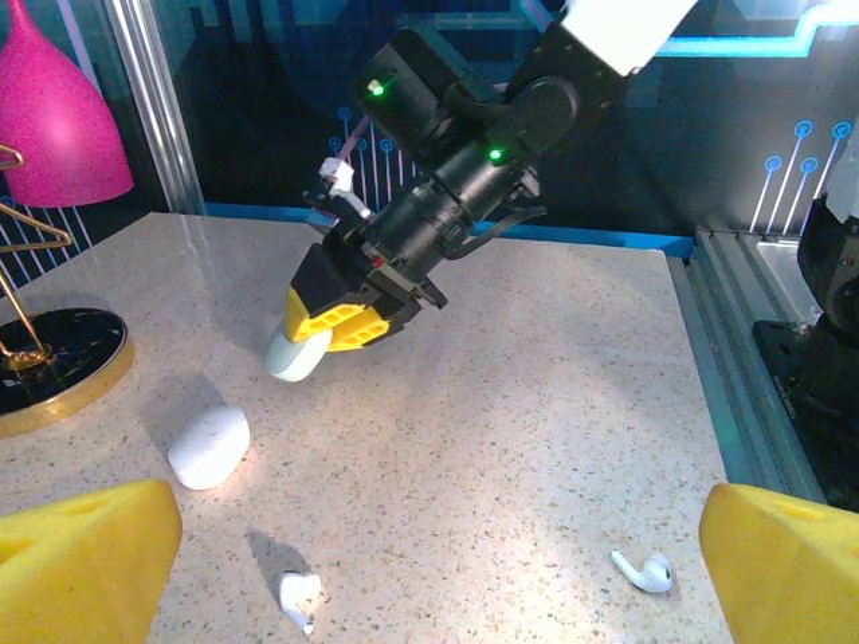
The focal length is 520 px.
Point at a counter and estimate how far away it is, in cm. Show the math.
Pixel: (537, 444)
Edges: (42, 429), (713, 429)
Span in pixels = 713 - 42 = 671 px
Actual span ≈ 49.7 cm
Distance = focal length · actual span / span in pixels = 520 · 49.7 / 671 = 38.5 cm
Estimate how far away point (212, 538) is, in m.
0.31
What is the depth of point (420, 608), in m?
0.27
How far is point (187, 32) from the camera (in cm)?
67.2
